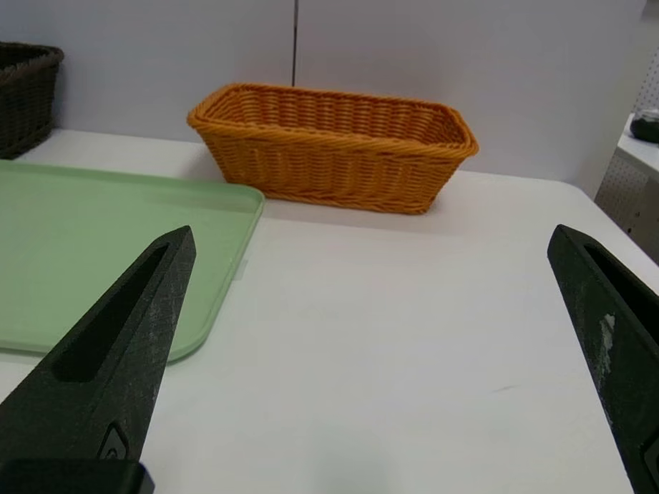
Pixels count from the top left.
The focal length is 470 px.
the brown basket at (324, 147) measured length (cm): 25.3
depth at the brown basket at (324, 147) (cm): 44.4
